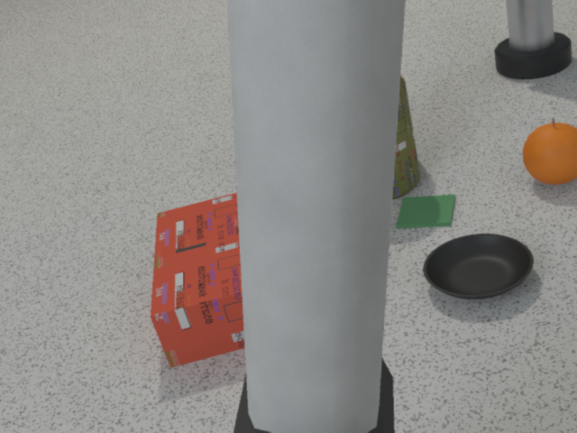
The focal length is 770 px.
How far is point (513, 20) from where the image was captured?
108.7 cm

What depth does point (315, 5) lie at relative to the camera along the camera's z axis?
0.792 feet

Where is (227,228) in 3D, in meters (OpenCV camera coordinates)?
(-0.062, 0.012, 0.794)

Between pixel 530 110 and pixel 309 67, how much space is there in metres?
0.83

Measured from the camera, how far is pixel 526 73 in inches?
42.92

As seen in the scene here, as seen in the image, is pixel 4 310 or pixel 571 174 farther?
pixel 4 310

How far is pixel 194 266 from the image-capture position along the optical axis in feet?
2.44

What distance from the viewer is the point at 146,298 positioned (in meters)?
0.83

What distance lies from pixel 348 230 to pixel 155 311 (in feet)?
1.44

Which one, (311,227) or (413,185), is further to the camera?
(413,185)

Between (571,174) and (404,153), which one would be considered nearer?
(571,174)

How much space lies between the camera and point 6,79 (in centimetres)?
172.5

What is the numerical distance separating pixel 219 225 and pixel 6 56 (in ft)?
4.36

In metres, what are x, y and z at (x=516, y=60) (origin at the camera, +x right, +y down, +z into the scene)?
(0.324, -0.221, 1.089)

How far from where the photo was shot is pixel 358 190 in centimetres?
28.0

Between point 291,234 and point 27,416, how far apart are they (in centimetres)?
51.3

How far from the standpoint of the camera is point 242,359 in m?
0.71
